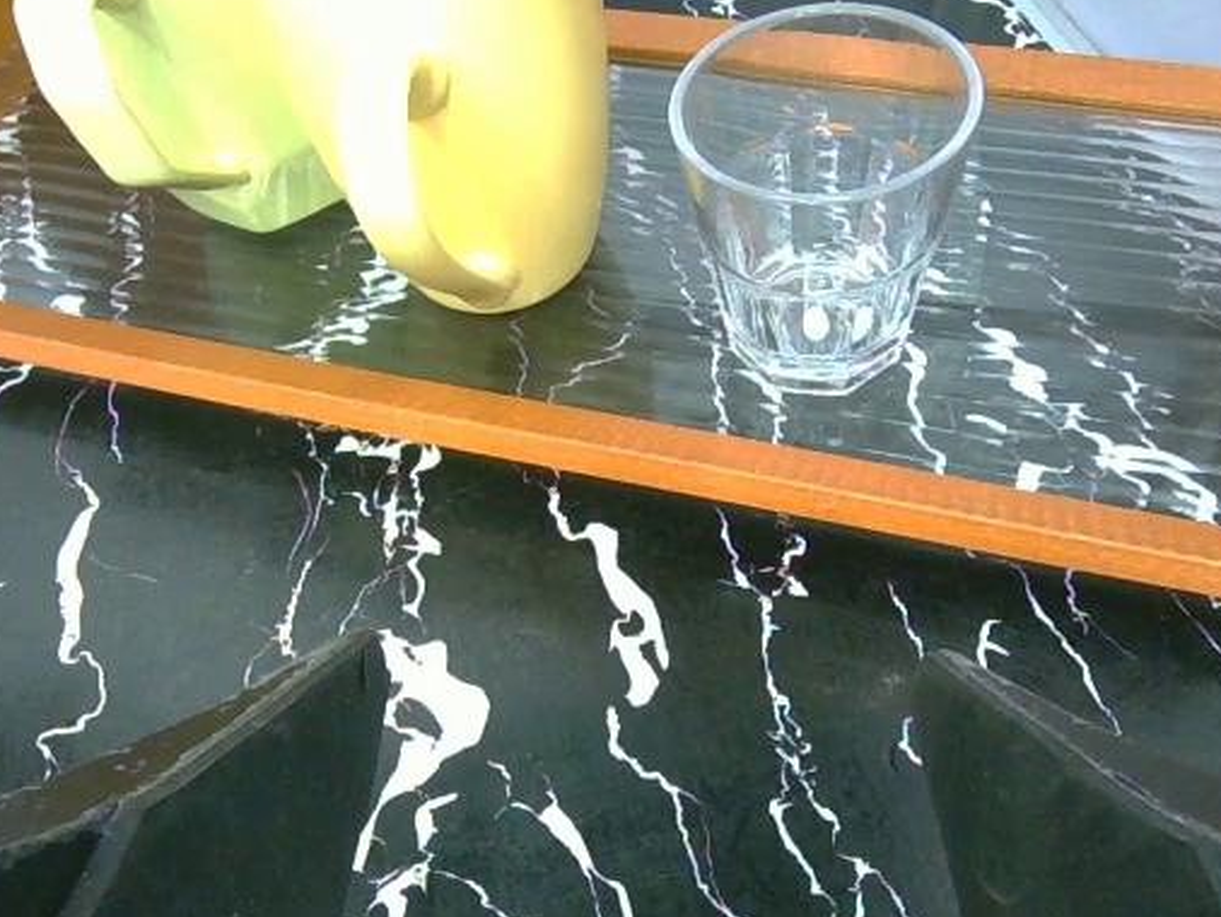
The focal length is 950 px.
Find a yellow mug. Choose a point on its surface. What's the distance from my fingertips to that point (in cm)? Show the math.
Where the fingertips would meet: pixel (638, 674), depth ≈ 14.9 cm
Yellow mug: pixel (442, 83), depth ≈ 19.3 cm
Ahead = object depth − fingertip depth = 19.3 − 14.9 = 4.4 cm
Right of the fingertips ≈ -4.1 cm
Down from the fingertips ≈ -11.5 cm
Distance = √(ahead² + right² + down²) = √(4.4² + (-4.1)² + (-11.5)²) = 13.0 cm
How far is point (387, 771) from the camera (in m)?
0.221
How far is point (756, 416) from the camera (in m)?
0.257
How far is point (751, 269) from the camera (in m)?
0.219
